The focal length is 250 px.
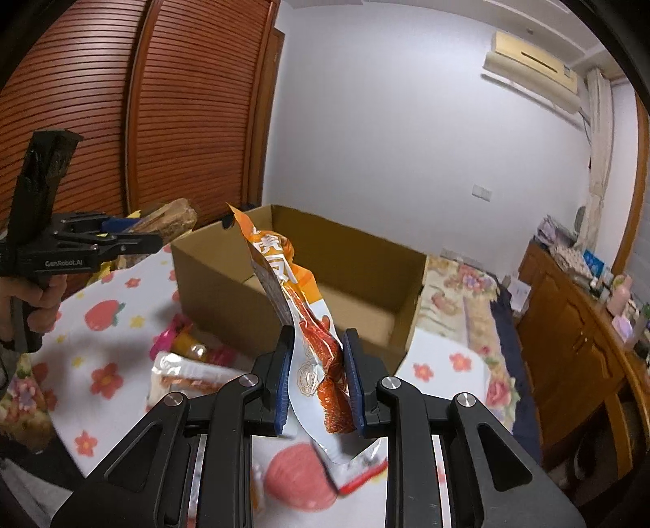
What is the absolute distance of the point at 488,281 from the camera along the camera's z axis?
114.3 centimetres

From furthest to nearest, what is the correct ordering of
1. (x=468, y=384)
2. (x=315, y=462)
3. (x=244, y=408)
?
(x=468, y=384) → (x=315, y=462) → (x=244, y=408)

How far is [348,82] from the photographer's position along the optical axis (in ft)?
5.459

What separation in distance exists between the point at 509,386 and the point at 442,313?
1.367 feet

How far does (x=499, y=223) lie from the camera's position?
65.60 inches

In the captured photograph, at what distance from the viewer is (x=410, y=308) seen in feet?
0.997

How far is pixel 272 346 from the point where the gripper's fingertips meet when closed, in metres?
0.154

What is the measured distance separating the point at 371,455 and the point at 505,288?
1348 millimetres

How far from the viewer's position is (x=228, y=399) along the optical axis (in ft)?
0.219

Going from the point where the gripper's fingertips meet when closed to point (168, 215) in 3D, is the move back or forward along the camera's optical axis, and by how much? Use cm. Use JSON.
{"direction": "forward", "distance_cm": 6.2}

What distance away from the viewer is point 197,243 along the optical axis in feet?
1.075

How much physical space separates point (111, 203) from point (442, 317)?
1322 mm

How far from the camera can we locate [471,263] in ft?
6.294

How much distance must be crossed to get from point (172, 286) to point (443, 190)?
199.8 centimetres

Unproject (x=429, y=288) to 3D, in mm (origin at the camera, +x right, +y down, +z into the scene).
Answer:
(508, 88, 1063)

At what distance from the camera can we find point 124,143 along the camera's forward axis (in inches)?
23.38

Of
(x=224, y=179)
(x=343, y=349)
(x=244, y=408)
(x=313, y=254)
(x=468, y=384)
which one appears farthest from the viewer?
(x=224, y=179)

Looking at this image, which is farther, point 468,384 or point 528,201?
point 528,201

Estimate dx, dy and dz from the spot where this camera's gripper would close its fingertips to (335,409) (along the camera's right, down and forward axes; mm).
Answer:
(6, 24, -34)

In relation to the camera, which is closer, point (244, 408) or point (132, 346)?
point (244, 408)

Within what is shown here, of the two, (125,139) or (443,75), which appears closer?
(125,139)

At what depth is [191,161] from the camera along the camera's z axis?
0.901 meters

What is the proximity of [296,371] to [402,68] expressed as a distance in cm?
223.5

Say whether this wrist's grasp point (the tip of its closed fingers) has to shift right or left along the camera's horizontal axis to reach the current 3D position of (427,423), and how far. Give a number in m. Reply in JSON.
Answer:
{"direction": "right", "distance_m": 0.030}

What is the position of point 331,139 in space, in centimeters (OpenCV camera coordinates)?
(11.3, -112.3, 196.3)

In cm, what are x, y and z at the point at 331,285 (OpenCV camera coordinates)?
(2.4, 3.1, 47.4)

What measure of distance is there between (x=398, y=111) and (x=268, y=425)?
2.148 meters
